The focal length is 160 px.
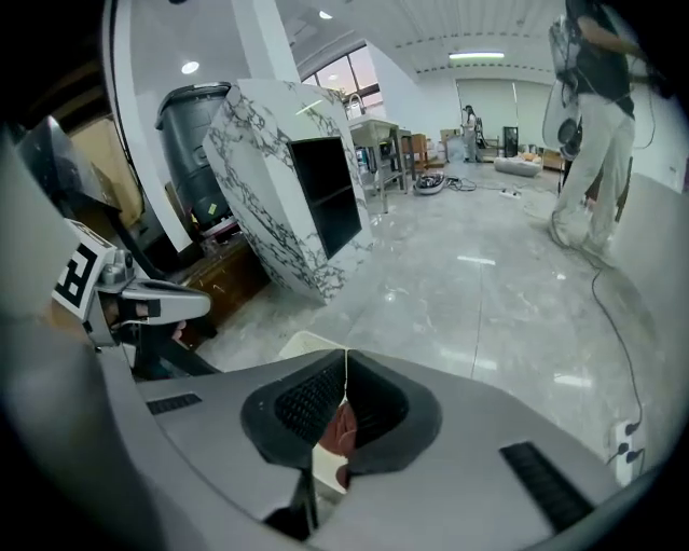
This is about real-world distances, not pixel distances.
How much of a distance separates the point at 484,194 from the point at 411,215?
99.6 centimetres

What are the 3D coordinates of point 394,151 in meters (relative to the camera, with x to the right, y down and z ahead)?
(0.618, -1.546, 1.687)

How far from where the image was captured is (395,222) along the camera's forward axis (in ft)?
3.81

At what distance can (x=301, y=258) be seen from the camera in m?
0.55

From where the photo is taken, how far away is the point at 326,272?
63.8 centimetres

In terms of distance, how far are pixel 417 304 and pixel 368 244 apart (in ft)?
1.42

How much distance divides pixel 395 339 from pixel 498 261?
634 millimetres

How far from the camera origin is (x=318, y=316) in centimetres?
64.7

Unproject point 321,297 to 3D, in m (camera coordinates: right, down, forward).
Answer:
(-0.092, 0.088, 0.660)

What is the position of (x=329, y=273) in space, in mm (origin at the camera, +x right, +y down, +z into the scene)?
(-61, -9, 656)

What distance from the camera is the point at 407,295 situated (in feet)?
2.00

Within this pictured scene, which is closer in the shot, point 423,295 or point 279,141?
point 279,141

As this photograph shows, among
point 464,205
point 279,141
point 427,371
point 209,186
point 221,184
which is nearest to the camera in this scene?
point 427,371

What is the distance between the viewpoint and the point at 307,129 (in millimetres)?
415

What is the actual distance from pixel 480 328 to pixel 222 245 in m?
1.23

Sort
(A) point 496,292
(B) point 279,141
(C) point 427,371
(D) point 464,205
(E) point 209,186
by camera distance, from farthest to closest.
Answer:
1. (D) point 464,205
2. (E) point 209,186
3. (A) point 496,292
4. (B) point 279,141
5. (C) point 427,371

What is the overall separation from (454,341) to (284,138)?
78.3cm

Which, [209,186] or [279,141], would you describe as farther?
[209,186]

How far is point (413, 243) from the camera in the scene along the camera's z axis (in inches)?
34.81

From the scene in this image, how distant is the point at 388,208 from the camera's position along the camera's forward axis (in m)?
1.43

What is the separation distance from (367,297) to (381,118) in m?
1.41

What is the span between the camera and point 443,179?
4.800 feet

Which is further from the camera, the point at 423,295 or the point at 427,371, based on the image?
the point at 423,295
